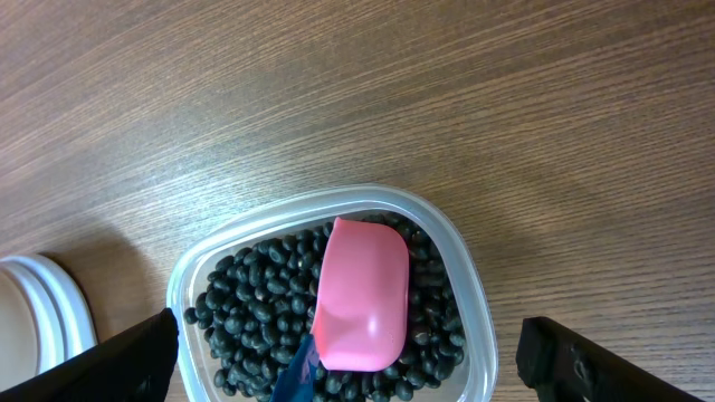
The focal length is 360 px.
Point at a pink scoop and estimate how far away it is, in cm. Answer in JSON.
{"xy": [361, 312], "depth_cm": 15.4}
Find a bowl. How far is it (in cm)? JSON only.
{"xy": [288, 216], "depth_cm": 16.8}
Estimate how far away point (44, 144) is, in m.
0.340
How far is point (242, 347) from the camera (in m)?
0.193
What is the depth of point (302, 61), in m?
0.243
